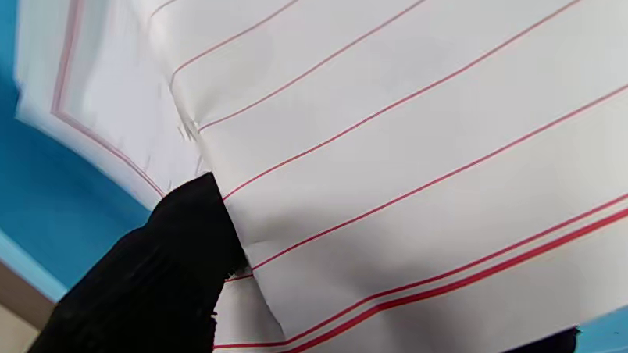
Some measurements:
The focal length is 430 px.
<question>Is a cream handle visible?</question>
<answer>No</answer>
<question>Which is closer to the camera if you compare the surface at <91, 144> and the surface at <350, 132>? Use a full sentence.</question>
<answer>The nearer to the camera, of the surface at <91, 144> and the surface at <350, 132>, is the surface at <350, 132>.</answer>
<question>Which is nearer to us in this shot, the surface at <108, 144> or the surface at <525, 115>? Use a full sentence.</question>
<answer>Comparing the surface at <108, 144> with the surface at <525, 115>, the nearer to the camera is the surface at <525, 115>.</answer>
